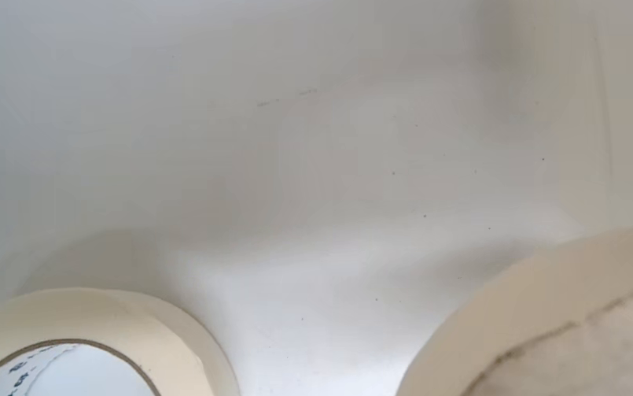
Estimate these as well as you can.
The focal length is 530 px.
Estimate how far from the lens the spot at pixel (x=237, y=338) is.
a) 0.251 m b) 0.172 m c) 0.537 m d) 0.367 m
a)
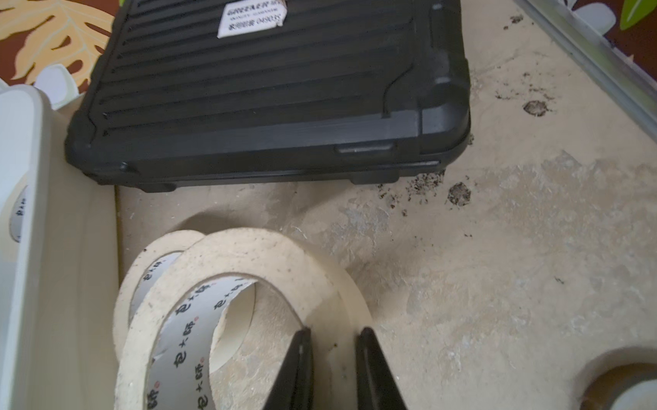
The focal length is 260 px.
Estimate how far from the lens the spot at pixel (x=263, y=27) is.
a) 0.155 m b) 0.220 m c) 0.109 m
b)
